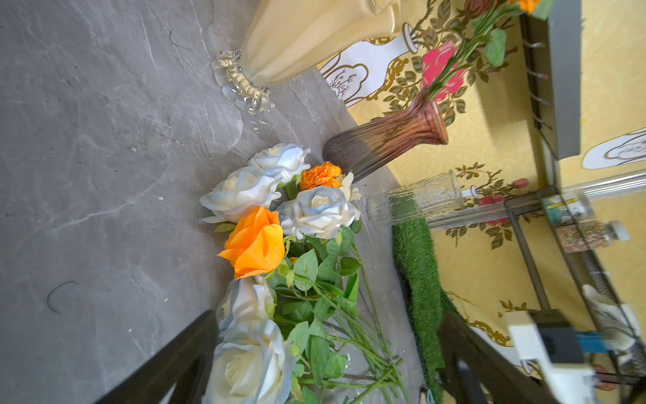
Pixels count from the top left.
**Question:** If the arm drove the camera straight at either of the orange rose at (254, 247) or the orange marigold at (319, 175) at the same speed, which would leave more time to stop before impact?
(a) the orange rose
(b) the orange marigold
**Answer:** b

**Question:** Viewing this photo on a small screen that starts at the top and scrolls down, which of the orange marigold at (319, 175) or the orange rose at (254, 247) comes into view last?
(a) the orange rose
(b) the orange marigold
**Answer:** a

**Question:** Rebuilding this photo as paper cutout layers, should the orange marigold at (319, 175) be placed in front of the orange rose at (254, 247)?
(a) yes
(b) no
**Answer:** b

